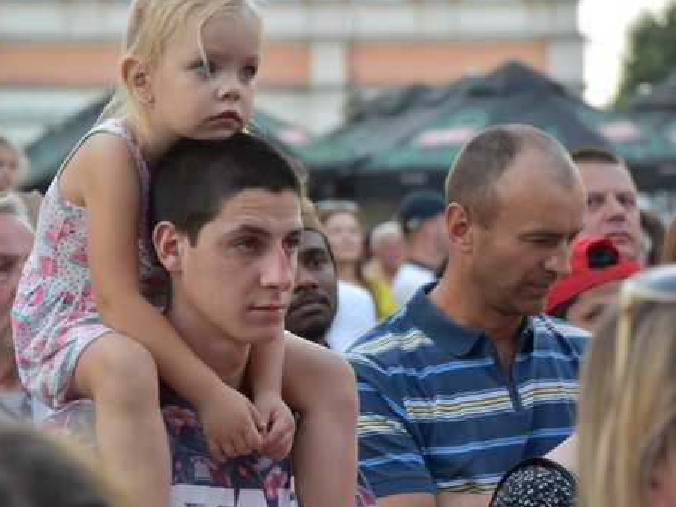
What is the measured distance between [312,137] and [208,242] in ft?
96.1

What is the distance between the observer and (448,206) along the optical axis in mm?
8426

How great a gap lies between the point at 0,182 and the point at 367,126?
22041mm

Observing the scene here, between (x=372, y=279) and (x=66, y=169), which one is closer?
(x=66, y=169)

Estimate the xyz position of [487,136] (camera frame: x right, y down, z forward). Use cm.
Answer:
(38, -30, 850)

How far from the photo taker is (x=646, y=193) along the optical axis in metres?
34.5

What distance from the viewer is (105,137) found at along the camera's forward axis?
621 cm

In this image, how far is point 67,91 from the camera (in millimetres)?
72368

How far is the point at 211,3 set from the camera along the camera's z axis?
635 centimetres

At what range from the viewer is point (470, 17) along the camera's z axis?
246ft

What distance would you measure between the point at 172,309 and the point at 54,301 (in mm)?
272

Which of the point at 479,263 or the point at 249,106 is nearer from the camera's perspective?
the point at 249,106

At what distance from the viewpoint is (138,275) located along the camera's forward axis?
616 centimetres

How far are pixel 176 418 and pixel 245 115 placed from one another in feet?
2.08

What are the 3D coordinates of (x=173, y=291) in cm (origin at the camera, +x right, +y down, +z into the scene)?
(-31, 7, 623)

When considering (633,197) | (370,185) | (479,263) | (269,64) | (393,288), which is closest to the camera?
(479,263)

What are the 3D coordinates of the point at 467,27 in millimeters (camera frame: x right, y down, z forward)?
(2946, -5130, 74900)

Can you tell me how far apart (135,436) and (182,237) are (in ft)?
1.61

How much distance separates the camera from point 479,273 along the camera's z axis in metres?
8.03

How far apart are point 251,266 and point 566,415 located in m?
1.95

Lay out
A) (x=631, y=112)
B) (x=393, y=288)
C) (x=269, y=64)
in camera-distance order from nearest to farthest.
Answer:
(x=393, y=288), (x=631, y=112), (x=269, y=64)

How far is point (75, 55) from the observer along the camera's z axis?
7206 cm

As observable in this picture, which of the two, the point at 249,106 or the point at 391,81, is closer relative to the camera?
the point at 249,106
